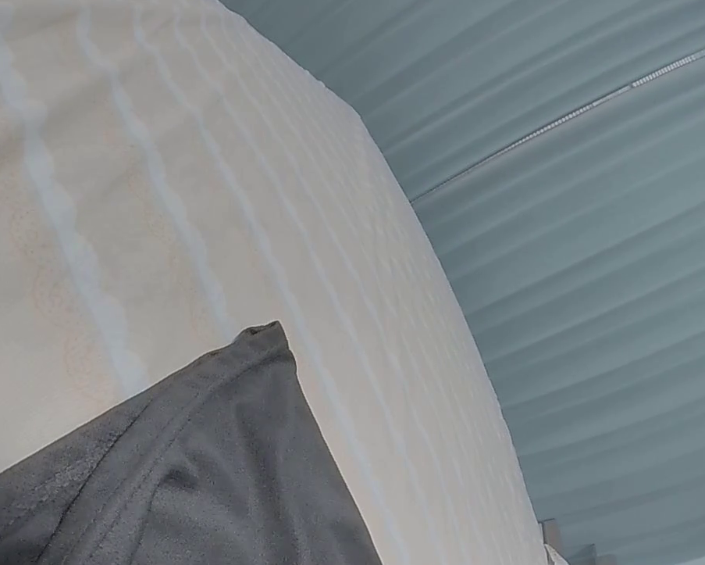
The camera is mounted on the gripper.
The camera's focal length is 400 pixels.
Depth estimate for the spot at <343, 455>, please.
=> ~9.9 in
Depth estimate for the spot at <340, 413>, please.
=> ~10.8 in
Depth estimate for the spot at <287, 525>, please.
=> ~6.5 in
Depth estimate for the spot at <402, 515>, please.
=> ~11.4 in
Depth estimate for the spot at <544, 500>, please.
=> ~57.7 in
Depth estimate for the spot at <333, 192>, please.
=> ~20.4 in
